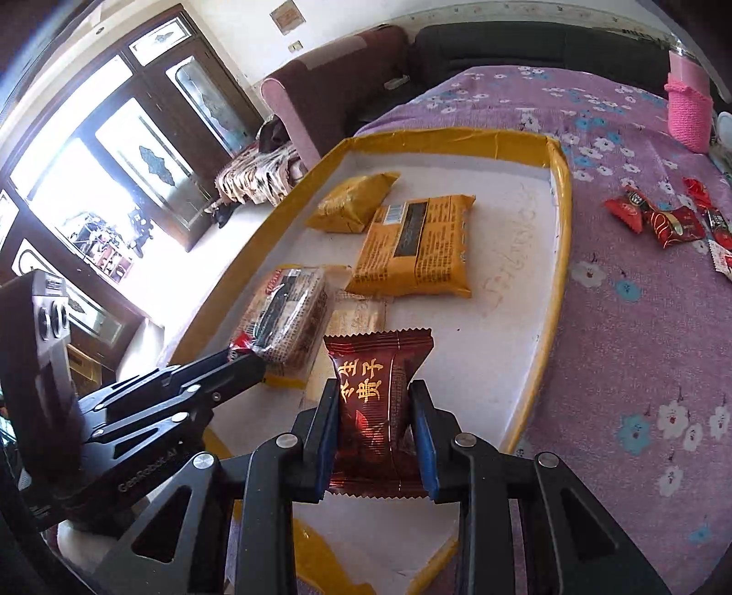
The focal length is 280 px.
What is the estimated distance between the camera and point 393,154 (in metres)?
0.263

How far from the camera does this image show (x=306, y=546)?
0.100 meters

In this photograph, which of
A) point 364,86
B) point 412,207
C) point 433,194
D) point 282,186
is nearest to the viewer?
point 412,207

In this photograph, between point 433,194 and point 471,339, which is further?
point 433,194

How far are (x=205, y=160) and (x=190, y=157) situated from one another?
0.598 feet

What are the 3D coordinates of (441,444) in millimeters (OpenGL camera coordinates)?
(21, -39, -78)

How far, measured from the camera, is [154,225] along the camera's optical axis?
212.2cm

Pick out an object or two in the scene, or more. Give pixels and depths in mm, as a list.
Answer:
- tray (561, 256): 111 mm

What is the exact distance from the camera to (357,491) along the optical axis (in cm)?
9.7

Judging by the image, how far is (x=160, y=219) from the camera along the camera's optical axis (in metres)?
2.145

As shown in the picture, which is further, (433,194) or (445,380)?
(433,194)

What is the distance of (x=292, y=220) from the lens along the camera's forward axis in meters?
0.253

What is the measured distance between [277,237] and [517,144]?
0.761 ft

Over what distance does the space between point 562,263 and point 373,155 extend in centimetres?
24.0

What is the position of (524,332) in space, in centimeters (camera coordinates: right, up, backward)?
(8.4, -1.0, -14.1)

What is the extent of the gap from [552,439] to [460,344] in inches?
2.94

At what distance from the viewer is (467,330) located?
0.156 meters

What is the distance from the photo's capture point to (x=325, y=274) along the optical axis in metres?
0.197
